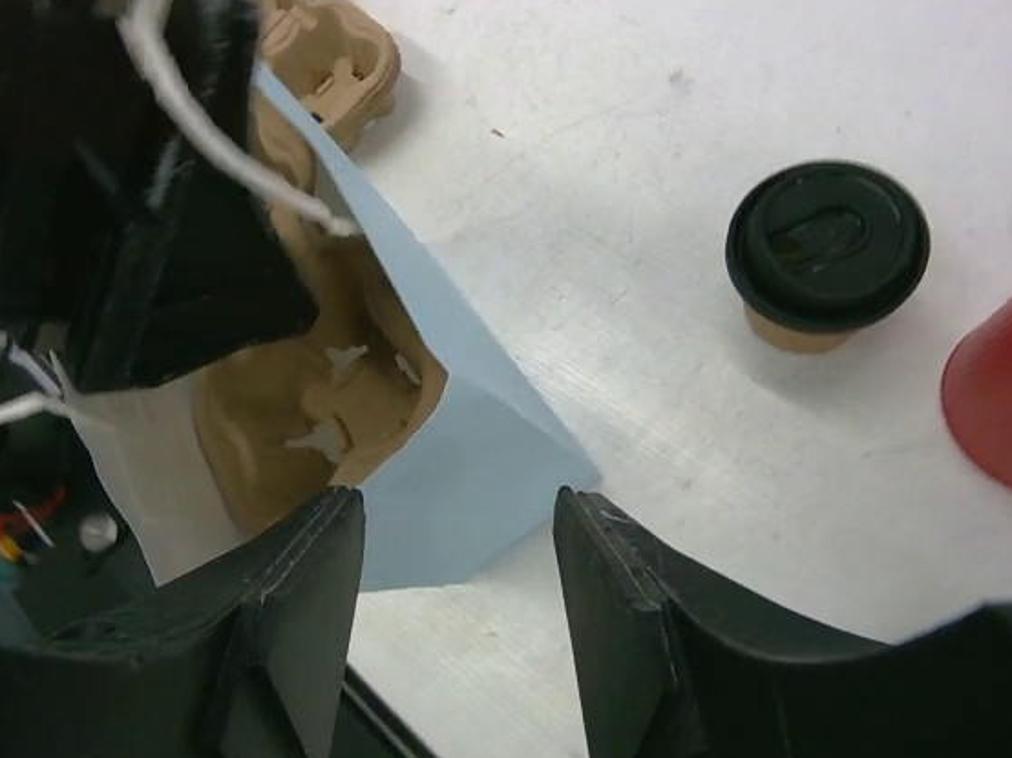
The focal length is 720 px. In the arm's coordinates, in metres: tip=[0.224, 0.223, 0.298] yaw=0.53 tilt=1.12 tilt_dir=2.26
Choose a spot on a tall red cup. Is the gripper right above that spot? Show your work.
Tall red cup: pixel (996, 384)
Where the gripper would land: (610, 514)
Gap right in the image ~ 0.185 m
Gap up in the image ~ 0.054 m
Image right, in the arm's axes = (cos(yaw), sin(yaw)) = (cos(0.53), sin(0.53)) = (0.863, 0.506)
Image up, in the arm's axes = (-sin(yaw), cos(yaw)) = (-0.506, 0.863)
Move = gap right * image right + gap up * image up = 0.185 * (0.863, 0.506) + 0.054 * (-0.506, 0.863) = (0.132, 0.140) m
Target = tip + move = (0.224, 0.223) + (0.132, 0.140) = (0.356, 0.363) m
Distance to move = sqrt(0.132**2 + 0.140**2) = 0.192 m
Lined up (within 0.02 m)? 0.192 >= 0.02, so no
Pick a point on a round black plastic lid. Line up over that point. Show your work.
Round black plastic lid: pixel (828, 238)
Where the gripper would land: (610, 514)
Gap right in the image ~ 0.117 m
Gap up in the image ~ 0.122 m
Image right, in the arm's axes = (cos(yaw), sin(yaw)) = (cos(0.53), sin(0.53)) = (0.863, 0.506)
Image up, in the arm's axes = (-sin(yaw), cos(yaw)) = (-0.506, 0.863)
Move = gap right * image right + gap up * image up = 0.117 * (0.863, 0.506) + 0.122 * (-0.506, 0.863) = (0.039, 0.164) m
Target = tip + move = (0.224, 0.223) + (0.039, 0.164) = (0.263, 0.387) m
Distance to move = sqrt(0.039**2 + 0.164**2) = 0.169 m
Lined up before the move (within 0.02 m)? 0.169 >= 0.02, so no
